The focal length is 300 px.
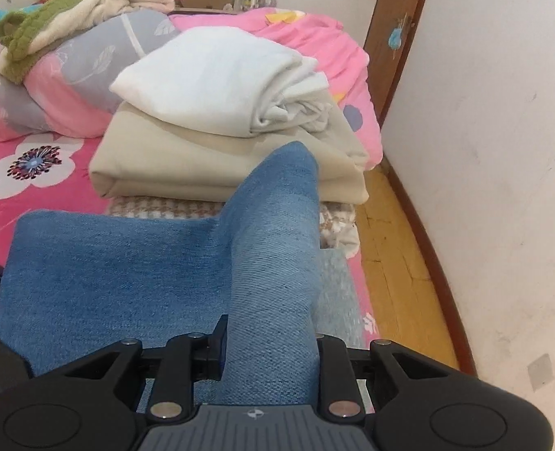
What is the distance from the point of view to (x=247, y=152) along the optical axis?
212 mm

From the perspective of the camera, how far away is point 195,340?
0.296 ft

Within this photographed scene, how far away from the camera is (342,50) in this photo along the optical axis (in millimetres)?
491

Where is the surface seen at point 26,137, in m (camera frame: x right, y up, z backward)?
(-0.531, 0.204, -0.476)

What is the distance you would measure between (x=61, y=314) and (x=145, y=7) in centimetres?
54.0

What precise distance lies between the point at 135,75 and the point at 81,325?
0.648ft

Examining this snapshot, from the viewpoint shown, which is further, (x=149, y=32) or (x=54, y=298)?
(x=149, y=32)

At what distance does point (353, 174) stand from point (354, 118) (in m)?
0.29

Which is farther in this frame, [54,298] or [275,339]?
[54,298]

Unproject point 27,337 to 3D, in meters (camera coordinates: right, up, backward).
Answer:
(-0.145, -0.063, -0.125)

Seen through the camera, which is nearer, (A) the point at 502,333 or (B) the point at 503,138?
(A) the point at 502,333

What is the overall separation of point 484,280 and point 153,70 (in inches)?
39.92

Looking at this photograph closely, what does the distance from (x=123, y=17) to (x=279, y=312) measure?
0.56m

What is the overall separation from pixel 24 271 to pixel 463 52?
1441 mm

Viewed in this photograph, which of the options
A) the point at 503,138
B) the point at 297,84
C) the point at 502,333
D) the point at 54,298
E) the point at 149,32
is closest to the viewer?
the point at 54,298

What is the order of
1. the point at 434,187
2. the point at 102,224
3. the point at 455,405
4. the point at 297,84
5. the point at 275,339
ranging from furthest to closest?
the point at 434,187
the point at 297,84
the point at 102,224
the point at 275,339
the point at 455,405

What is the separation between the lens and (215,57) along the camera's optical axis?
21.9 cm

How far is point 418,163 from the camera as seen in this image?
1306 mm

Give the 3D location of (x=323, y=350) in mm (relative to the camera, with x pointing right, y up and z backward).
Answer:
(14, -37, -86)

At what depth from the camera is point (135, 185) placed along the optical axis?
0.21 meters

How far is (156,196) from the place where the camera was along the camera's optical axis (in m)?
0.22

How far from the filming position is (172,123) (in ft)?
0.68

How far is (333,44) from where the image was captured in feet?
1.59
